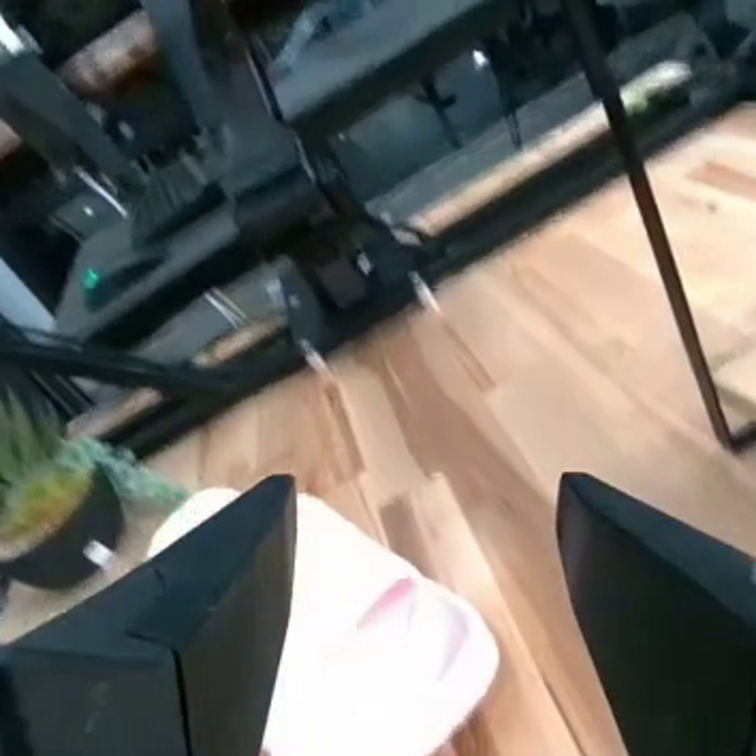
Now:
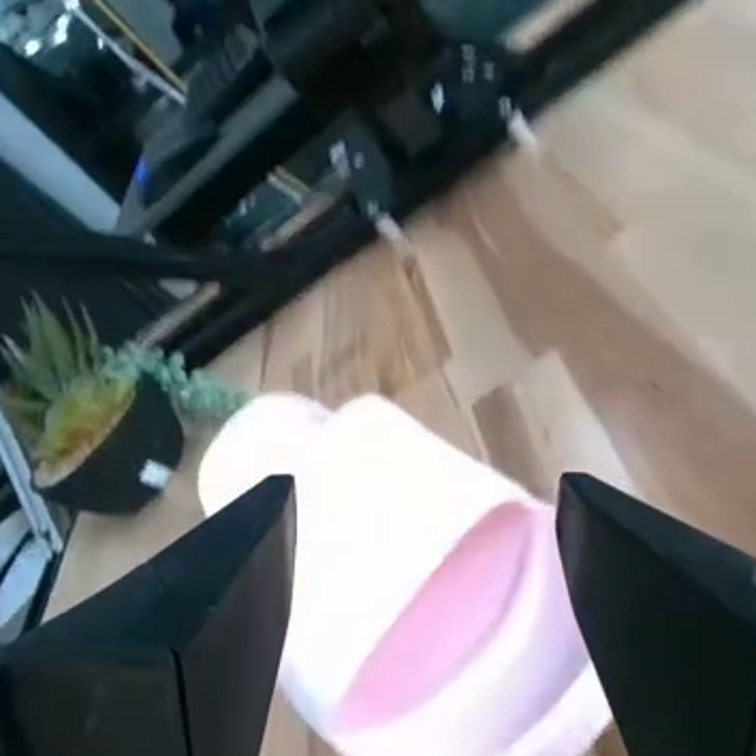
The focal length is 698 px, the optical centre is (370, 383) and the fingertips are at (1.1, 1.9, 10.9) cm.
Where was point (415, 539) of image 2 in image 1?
[341, 601]
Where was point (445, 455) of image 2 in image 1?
[364, 543]
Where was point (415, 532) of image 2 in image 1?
[342, 596]
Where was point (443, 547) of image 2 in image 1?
[361, 609]
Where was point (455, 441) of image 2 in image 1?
[367, 532]
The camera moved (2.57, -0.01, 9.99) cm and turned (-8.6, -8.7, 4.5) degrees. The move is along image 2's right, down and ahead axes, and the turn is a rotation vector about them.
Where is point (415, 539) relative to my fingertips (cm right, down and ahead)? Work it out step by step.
Match in image 1: (341, 601)
Lens distortion: small
With the camera's turn undone = (341, 601) rotated by (8.6, 8.7, -4.5) degrees = (459, 489)
Shift in y = 489 - 539 = -50 px
Pixels from centre = 489 - 383 = 106 px
Depth = (focal length * move down - pixels from centre * move ahead) / shift = (698 * (-0.01) - 106 * 9.99) / (-50) = (-6.98 - 1058.94) / (-50) = -1065.92 / (-50) = 21.3 cm
Right of the camera = (x - centre x) * depth / focal length = (415 - 370) * 21.3 / 698 = 1.4 cm
Down from the camera = (y - centre y) * depth / focal length = (539 - 383) * 21.3 / 698 = 4.8 cm
Offset = (right, down, depth) - fingertips = (1.4, 4.8, 21.3) - (1.1, 1.9, 10.9) = (0.3, 2.9, 10.4) cm
Between the fingers? no
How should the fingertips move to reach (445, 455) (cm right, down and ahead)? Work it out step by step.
Match in image 1: (364, 543)
Lens distortion: small
With the camera's turn undone = (364, 543) rotated by (8.6, 8.7, -4.5) degrees = (478, 433)
Shift in x = 478 - 445 = 33 px
Pixels from centre = 478 - 370 = 108 px
Depth = (focal length * move right - pixels from centre * move ahead) / shift = (698 * 2.57 - 108 * 9.99) / 33 = (1793.86 - 1078.92) / 33 = 714.94 / 33 = 21.7 cm
Right of the camera = (x - centre x) * depth / focal length = (445 - 370) * 21.7 / 698 = 2.3 cm
Down from the camera = (y - centre y) * depth / focal length = (455 - 383) * 21.7 / 698 = 2.2 cm
Offset = (right, down, depth) - fingertips = (2.3, 2.2, 21.7) - (1.1, 1.9, 10.9) = (1.2, 0.3, 10.8) cm
Between the fingers? no
